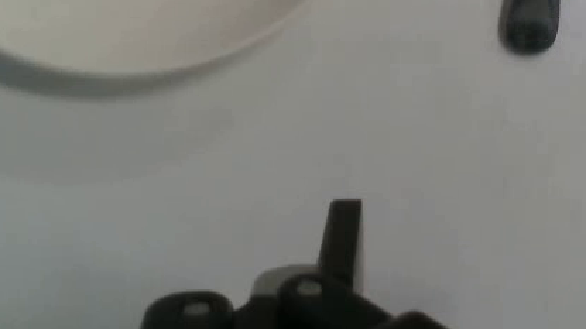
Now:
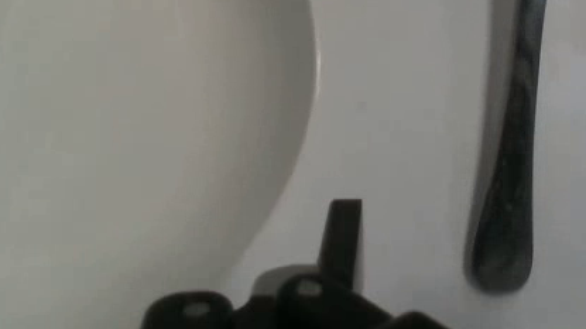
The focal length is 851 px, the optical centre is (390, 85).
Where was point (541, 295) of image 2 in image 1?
[563, 58]
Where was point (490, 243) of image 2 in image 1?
[523, 8]
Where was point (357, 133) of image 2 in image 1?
out of view
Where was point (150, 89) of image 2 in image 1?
out of view
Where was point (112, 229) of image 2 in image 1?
out of view
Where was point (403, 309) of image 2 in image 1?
[444, 61]
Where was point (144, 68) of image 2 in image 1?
out of view
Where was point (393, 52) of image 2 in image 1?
out of view
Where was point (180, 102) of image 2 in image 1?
out of view
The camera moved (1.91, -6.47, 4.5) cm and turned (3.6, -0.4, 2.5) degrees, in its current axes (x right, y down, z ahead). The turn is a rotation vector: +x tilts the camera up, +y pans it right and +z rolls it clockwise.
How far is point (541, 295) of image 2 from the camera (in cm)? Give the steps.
Same point in image 1: (563, 58)
Lens distortion: small
With the camera's turn undone = (563, 58) rotated by (-3.6, 0.4, -2.5) degrees = (569, 104)
Disparity in y = 104 − 295 = -191 px
Pixels from centre = 104 − 85 = 19 px
Depth = (focal length × move down − pixels from centre × move ahead) / disparity = (851 × (-6.47) − 19 × 4.5) / (-191) = (-5505.97 − 85.5) / (-191) = -5591.47 / (-191) = 29.3 cm
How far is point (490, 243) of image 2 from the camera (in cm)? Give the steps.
Same point in image 1: (523, 8)
Lens distortion: small
With the camera's turn undone = (523, 8) rotated by (-3.6, 0.4, -2.5) degrees = (526, 56)
Disparity in y = 56 − 243 = -187 px
Pixels from centre = 56 − 85 = -29 px
Depth = (focal length × move down − pixels from centre × move ahead) / disparity = (851 × (-6.47) − (-29) × 4.5) / (-187) = (-5505.97 − (-130.5)) / (-187) = -5375.47 / (-187) = 28.7 cm
